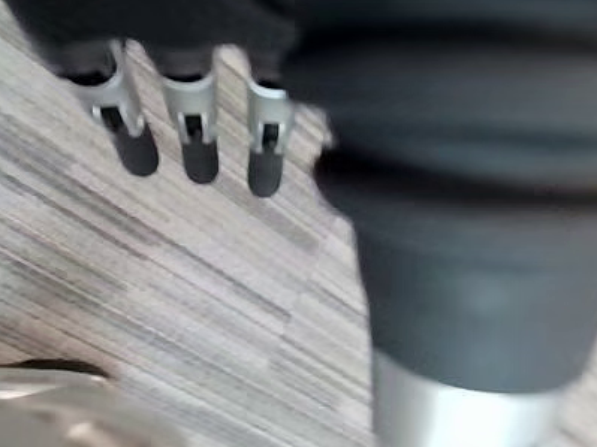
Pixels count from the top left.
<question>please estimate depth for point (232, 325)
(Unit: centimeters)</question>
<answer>61.5 cm.</answer>
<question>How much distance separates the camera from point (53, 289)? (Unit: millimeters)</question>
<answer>513 mm.</answer>
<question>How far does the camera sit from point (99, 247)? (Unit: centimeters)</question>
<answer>54.9 cm.</answer>
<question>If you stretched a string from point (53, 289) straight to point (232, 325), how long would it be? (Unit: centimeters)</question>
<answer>23.5 cm.</answer>
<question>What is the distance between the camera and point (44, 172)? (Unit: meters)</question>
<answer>0.535 m.</answer>
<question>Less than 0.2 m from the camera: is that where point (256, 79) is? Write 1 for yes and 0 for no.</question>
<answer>1</answer>
